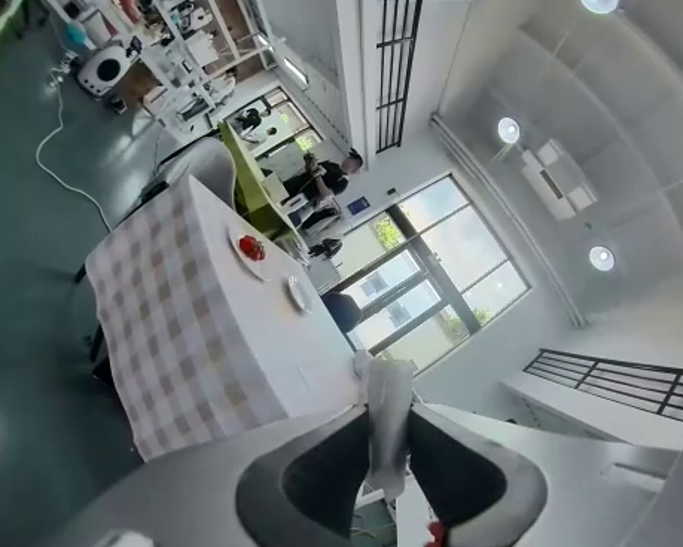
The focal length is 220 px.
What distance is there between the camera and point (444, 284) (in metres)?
4.59

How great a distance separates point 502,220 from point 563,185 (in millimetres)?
1649

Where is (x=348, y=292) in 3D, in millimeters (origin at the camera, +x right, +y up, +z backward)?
(155, -403, -4927)

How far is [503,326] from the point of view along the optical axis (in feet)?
13.02

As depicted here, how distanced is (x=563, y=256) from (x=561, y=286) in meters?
0.75

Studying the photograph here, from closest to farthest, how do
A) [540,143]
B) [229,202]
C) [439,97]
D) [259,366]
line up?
1. [259,366]
2. [229,202]
3. [540,143]
4. [439,97]

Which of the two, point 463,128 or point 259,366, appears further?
point 463,128

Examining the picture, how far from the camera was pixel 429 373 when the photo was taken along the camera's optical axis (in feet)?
13.23

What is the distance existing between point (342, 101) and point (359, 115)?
0.39m

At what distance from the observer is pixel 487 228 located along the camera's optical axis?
4.67 metres

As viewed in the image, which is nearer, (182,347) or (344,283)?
(182,347)

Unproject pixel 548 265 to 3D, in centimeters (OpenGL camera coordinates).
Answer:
(446.0, 30.0, -365.6)

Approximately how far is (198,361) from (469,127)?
6.71 m

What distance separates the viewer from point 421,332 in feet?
14.64

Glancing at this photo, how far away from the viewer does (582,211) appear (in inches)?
117.92

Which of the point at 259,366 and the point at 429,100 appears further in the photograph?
the point at 429,100

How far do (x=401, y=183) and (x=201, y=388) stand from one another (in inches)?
211.03

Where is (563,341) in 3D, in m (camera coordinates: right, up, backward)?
(4.875, -1.436, -3.355)

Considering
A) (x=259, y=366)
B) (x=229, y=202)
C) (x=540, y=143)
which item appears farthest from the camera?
(x=540, y=143)

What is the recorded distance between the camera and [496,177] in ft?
13.99

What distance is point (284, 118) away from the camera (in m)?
5.03

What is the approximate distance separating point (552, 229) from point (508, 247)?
1.23m

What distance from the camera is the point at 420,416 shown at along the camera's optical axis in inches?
2.94
